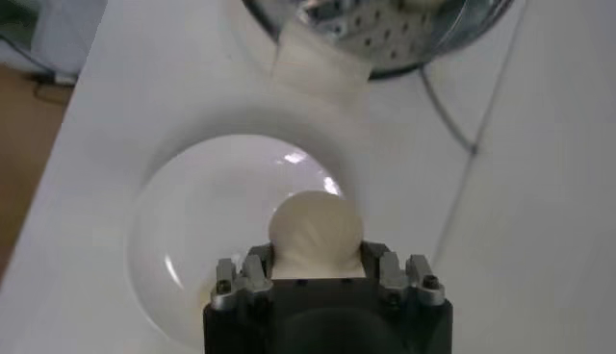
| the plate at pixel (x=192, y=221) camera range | 44.4 centimeters |
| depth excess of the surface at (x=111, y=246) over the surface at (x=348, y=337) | 30.0 centimeters |
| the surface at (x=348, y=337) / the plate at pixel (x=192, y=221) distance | 36.6 centimeters |
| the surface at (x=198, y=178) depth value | 43.5 centimeters |
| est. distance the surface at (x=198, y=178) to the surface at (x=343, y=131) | 22.6 centimeters |
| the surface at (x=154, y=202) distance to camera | 41.5 centimeters |
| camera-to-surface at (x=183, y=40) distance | 42.5 centimeters |
